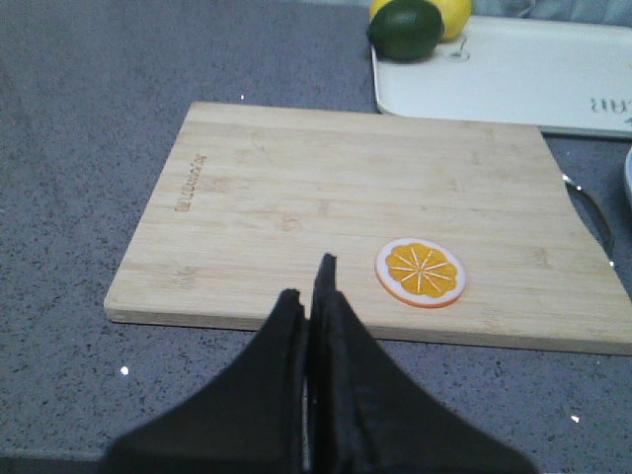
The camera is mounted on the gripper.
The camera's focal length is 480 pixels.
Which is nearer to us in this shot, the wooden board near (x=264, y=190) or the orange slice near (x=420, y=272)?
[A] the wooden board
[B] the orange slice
B
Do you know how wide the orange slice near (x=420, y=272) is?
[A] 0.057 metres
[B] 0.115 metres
A
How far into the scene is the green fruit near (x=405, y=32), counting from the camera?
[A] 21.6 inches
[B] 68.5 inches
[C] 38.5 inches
A
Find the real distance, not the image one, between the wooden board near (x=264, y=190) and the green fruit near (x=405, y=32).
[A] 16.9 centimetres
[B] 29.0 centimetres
B
